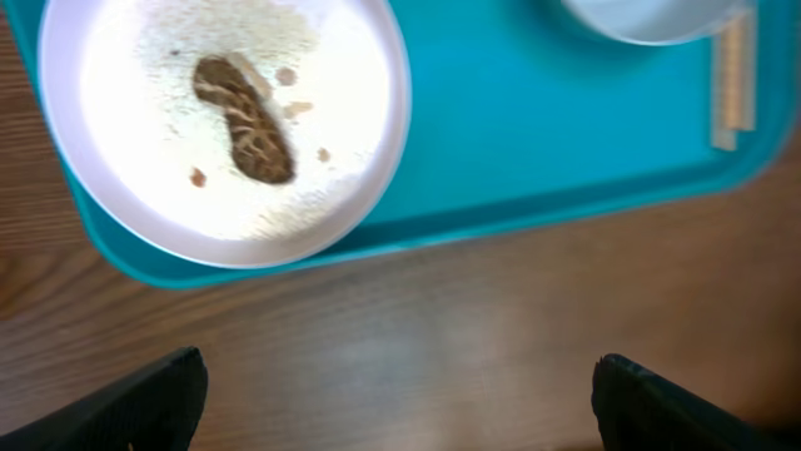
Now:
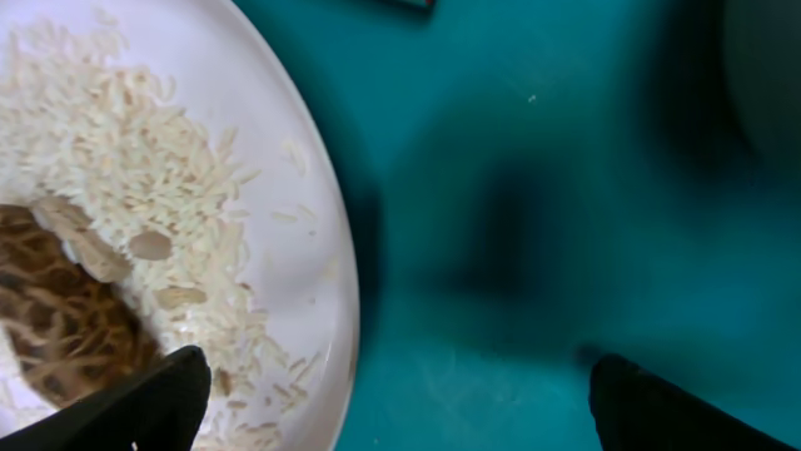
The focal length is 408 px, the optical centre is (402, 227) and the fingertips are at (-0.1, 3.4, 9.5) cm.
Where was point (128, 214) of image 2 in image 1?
[274, 60]
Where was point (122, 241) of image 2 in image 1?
[270, 74]
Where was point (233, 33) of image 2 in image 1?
out of view
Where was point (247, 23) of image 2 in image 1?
out of view
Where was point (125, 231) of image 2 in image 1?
[272, 69]
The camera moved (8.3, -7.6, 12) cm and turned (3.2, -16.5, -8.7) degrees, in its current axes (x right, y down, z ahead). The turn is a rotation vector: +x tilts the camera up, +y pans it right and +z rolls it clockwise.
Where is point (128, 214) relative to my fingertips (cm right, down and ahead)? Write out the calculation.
Same point in image 1: (274, 60)
Lens distortion: small
With the camera's turn undone = (274, 60) rotated by (-3.2, 16.5, 8.7) degrees = (420, 84)
Shift in x = 420 - 128 = 292 px
Pixels from centre = 420 - 402 = 18 px
Depth = (focal length * move right - pixels from centre * move ahead) / shift = (408 * 8.3 - 18 * 12) / 292 = (3386.4 - 216) / 292 = 3170.4 / 292 = 10.9 cm
Right of the camera = (x - centre x) * depth / focal length = (128 - 402) * 10.9 / 408 = -7.3 cm
Down from the camera = (y - centre y) * depth / focal length = (214 - 227) * 10.9 / 408 = -0.3 cm
Offset = (right, down, depth) - fingertips = (-7.3, -0.3, 10.9) - (-0.1, 3.4, 9.5) = (-7.2, -3.7, 1.4) cm
Between the fingers? no
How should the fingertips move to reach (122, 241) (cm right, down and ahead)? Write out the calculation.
Same point in image 1: (270, 74)
Lens distortion: small
With the camera's turn undone = (270, 74) rotated by (-3.2, 16.5, 8.7) degrees = (414, 97)
Shift in x = 414 - 122 = 292 px
Pixels from centre = 414 - 402 = 12 px
Depth = (focal length * move right - pixels from centre * move ahead) / shift = (408 * 8.3 - 12 * 12) / 292 = (3386.4 - 144) / 292 = 3242.4 / 292 = 11.1 cm
Right of the camera = (x - centre x) * depth / focal length = (122 - 402) * 11.1 / 408 = -7.6 cm
Down from the camera = (y - centre y) * depth / focal length = (241 - 227) * 11.1 / 408 = 0.4 cm
Offset = (right, down, depth) - fingertips = (-7.6, 0.4, 11.1) - (-0.1, 3.4, 9.5) = (-7.5, -3.0, 1.6) cm
Between the fingers? no
